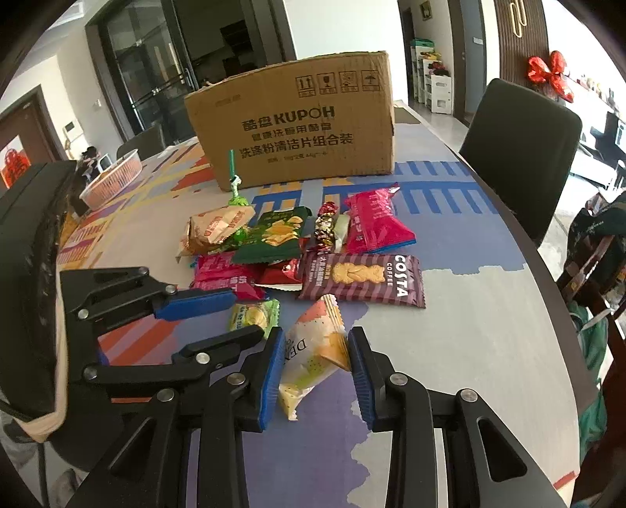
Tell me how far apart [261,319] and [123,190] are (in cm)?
68.7

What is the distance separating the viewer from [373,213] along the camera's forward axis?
0.19 metres

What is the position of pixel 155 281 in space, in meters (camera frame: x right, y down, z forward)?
(-0.104, 0.008, 0.132)

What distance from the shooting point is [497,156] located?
0.49 metres

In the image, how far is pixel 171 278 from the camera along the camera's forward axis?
0.22 meters

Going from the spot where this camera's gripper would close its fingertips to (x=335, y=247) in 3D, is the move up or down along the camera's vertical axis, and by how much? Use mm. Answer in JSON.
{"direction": "up", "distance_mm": 54}

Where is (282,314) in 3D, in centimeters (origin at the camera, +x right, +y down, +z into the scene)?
(-2.5, 3.3, 17.3)

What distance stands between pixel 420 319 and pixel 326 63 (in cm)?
23.7

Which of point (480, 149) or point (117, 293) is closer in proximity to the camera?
point (117, 293)

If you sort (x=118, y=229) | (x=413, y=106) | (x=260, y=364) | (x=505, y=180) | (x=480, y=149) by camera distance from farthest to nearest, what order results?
(x=413, y=106) → (x=480, y=149) → (x=505, y=180) → (x=118, y=229) → (x=260, y=364)

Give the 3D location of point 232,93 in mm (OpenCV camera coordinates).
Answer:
(-89, -186, 194)

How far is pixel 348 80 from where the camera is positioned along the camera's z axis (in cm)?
17.9

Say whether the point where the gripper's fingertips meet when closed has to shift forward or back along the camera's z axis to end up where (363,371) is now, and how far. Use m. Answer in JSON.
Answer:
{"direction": "back", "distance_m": 0.046}

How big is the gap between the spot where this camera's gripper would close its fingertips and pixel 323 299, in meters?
0.02

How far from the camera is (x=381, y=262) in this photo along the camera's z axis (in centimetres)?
17.7

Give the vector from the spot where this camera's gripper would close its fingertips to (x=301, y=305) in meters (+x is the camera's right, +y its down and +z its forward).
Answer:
(-0.012, -0.010, 0.045)

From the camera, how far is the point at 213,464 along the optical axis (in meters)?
0.04

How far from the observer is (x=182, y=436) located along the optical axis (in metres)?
0.06

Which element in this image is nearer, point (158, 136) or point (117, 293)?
point (117, 293)

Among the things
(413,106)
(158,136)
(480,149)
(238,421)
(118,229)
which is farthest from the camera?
(413,106)

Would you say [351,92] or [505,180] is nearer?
[351,92]

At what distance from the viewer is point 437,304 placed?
0.15 metres

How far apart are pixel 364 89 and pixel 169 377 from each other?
0.27 m

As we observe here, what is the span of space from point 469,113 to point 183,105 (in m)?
3.38

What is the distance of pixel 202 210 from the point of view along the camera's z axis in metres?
0.29

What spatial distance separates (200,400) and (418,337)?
131 millimetres

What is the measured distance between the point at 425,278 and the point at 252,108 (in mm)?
237
